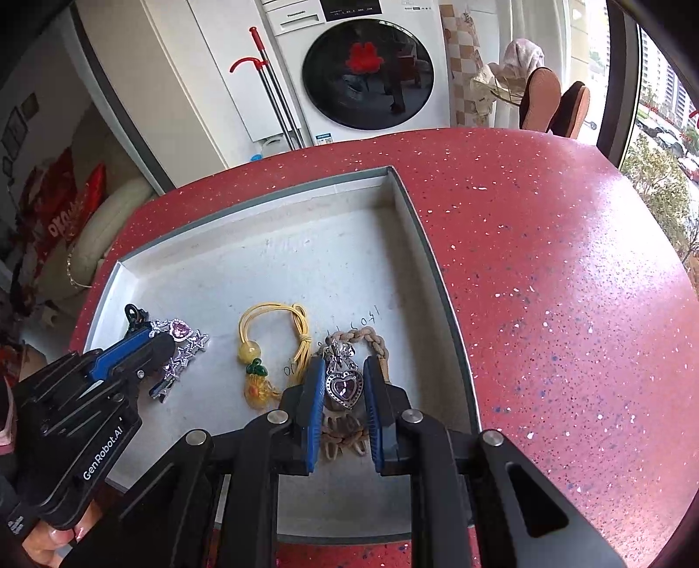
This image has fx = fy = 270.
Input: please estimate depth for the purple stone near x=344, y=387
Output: 12.1 centimetres
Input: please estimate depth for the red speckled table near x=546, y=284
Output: 13.7 centimetres
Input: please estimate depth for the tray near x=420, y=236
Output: 13.7 centimetres
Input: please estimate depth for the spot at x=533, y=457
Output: 9.2 centimetres
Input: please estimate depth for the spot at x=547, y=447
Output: 9.2 centimetres
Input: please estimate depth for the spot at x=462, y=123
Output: 91.1 centimetres
